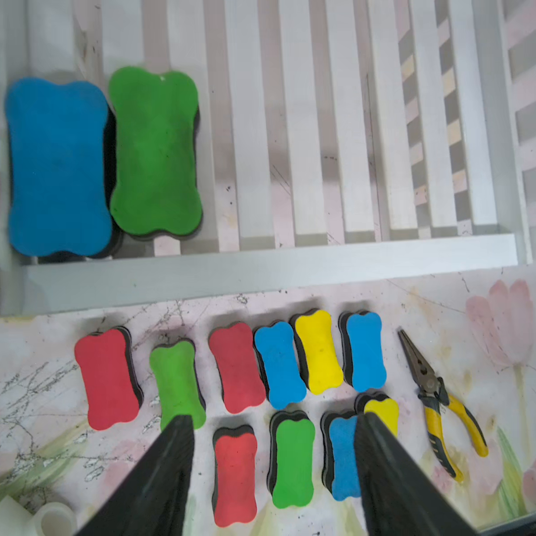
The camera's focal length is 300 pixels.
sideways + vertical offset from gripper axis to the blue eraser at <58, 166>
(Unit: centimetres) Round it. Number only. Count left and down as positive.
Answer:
[+9, -6]
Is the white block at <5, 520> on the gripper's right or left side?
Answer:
left
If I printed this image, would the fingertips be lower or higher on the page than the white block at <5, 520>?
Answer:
higher
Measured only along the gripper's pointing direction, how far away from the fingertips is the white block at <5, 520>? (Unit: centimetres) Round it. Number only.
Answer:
5
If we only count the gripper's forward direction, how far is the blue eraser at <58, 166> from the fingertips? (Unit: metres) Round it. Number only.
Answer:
0.07
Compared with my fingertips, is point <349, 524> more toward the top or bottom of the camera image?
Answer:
bottom
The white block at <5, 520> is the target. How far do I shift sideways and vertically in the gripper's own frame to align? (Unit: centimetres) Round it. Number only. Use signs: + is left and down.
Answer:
[+19, +16]
